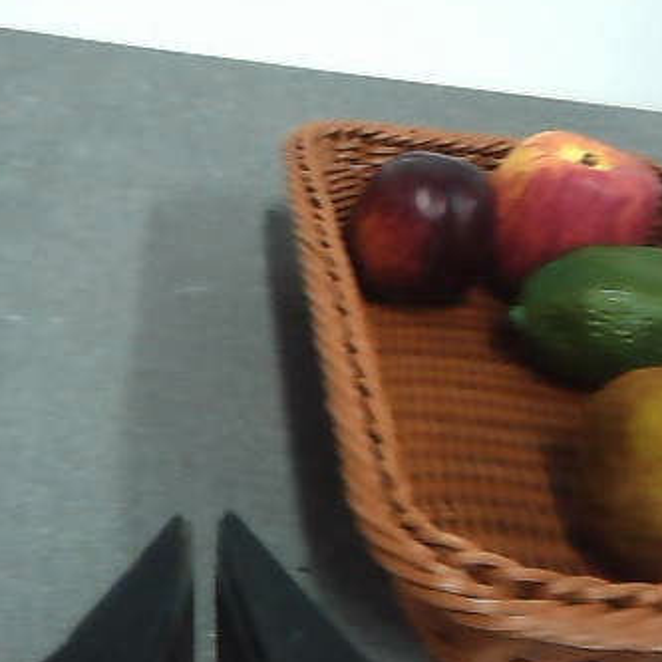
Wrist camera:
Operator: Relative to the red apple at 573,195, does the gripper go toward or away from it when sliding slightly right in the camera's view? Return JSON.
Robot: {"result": "toward"}
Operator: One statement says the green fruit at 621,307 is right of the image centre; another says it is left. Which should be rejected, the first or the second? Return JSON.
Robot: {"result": "the second"}
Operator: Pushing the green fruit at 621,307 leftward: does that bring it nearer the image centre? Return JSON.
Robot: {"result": "yes"}
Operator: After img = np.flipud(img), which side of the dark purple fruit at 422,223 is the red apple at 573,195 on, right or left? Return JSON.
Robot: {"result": "right"}
